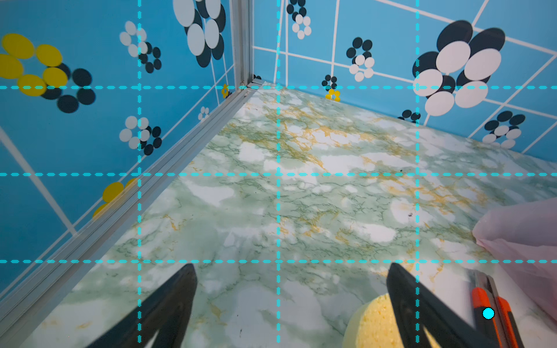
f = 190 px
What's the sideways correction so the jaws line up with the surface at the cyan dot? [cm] right by 19.2
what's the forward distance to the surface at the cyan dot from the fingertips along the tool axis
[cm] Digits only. 4.2
